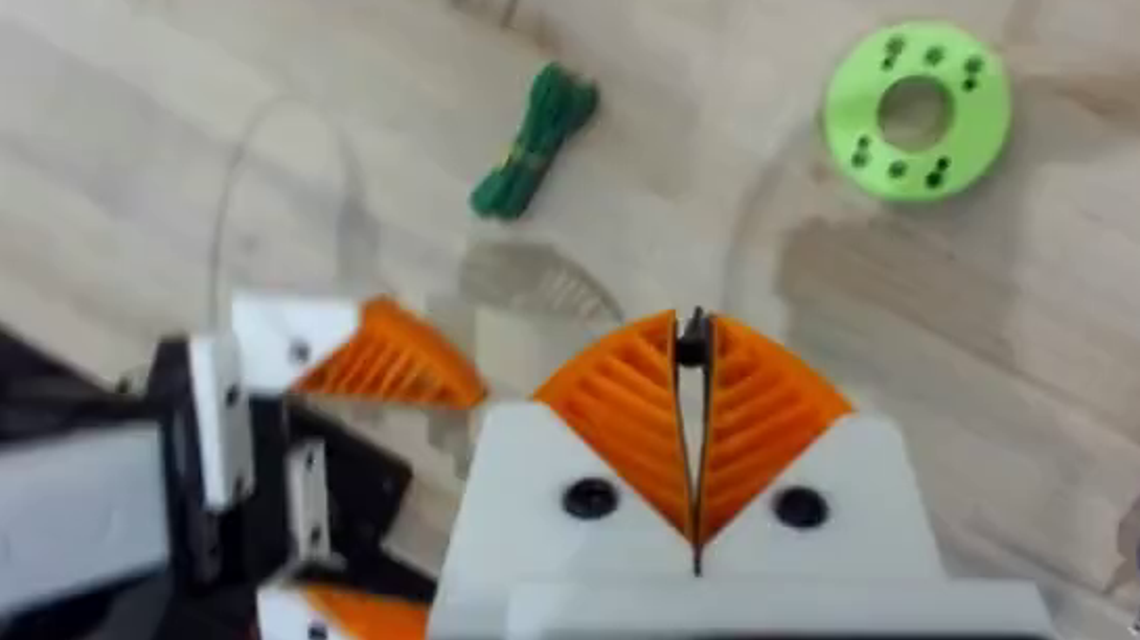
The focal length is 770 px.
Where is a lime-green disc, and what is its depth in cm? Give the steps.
Location: (915, 49)
Opposite edges: (823, 112), (1009, 112)
Span in pixels = 1009 - 823 = 186 px
Actual span ≈ 8.9 cm
Distance from the camera = focal length · actual span / span in pixels = 770 · 8.9 / 186 = 36.8 cm
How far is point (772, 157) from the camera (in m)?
0.42
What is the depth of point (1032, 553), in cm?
43.2
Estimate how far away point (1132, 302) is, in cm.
39.6
